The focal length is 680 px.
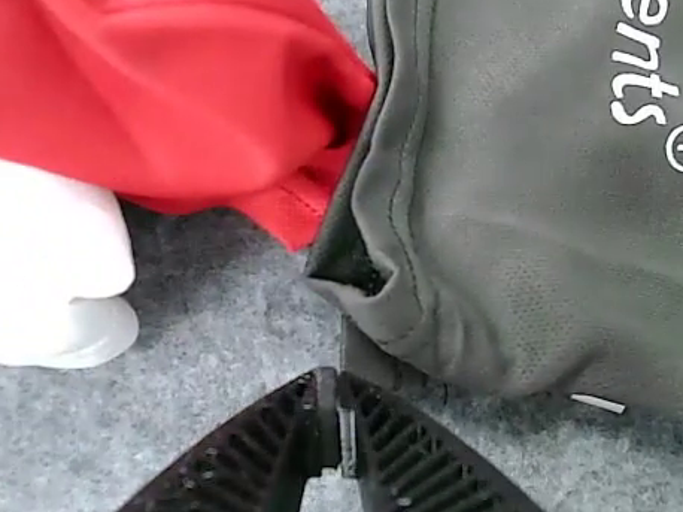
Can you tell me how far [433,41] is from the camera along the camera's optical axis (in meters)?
0.168

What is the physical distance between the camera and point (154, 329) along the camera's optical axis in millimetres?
168

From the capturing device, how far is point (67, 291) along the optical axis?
0.139 metres

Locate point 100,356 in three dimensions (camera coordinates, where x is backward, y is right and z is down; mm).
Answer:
(-158, -55, 23)

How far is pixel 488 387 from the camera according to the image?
0.146 metres

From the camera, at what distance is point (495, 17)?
171mm

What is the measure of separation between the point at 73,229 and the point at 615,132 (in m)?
0.123

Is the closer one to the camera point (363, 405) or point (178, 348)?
point (363, 405)

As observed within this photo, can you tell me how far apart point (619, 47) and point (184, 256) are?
0.121 metres

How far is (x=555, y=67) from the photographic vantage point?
165 mm

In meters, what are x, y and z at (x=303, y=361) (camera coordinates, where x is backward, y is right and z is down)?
(-0.167, -0.009, 0.026)

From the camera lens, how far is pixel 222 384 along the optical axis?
0.541ft

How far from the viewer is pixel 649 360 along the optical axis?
5.68 inches

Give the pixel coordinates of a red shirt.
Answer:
(128, 61)

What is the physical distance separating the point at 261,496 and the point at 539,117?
11.0 centimetres

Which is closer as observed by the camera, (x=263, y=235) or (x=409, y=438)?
(x=409, y=438)

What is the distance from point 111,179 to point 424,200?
6.7 centimetres
